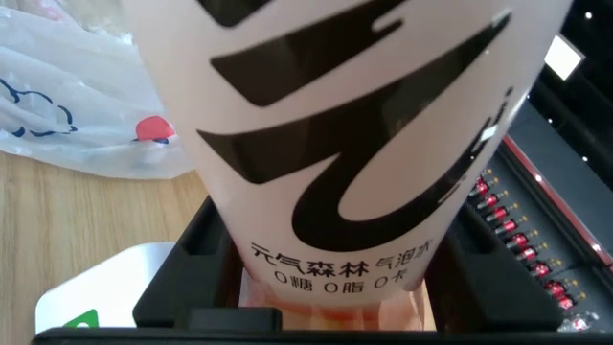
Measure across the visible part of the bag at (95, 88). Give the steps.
Physical size ~ 7.8 cm
Edge pixels: (75, 169), (109, 38)
Size in pixels = sqrt((109 - 75)**2 + (169 - 38)**2) = 135 px
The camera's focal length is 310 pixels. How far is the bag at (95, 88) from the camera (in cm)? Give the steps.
Depth = focal length * physical size / size in pixels = 310 * 7.8 / 135 = 17.9 cm
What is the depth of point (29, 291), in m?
0.124
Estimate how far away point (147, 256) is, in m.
0.109
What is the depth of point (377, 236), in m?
0.063
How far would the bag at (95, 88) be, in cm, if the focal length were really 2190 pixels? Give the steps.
Depth = focal length * physical size / size in pixels = 2190 * 7.8 / 135 = 126.5 cm
